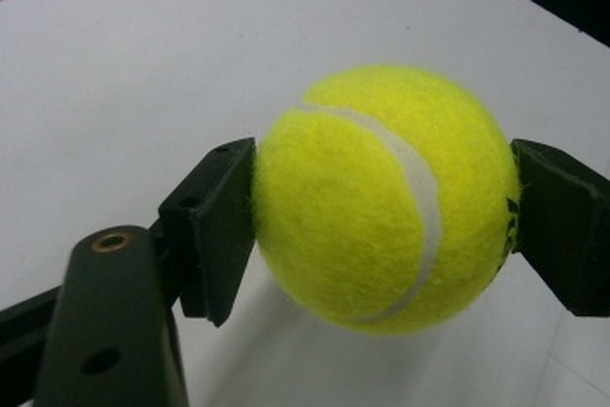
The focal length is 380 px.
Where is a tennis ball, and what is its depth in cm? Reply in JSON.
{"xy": [386, 181], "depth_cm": 7.8}
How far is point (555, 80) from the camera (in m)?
0.255
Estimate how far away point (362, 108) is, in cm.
8.3
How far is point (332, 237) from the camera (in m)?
0.082
